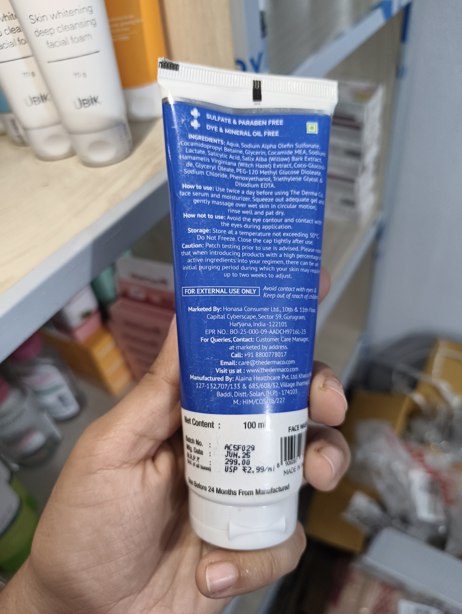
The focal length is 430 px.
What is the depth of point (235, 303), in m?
0.128
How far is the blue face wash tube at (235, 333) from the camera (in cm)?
14.8
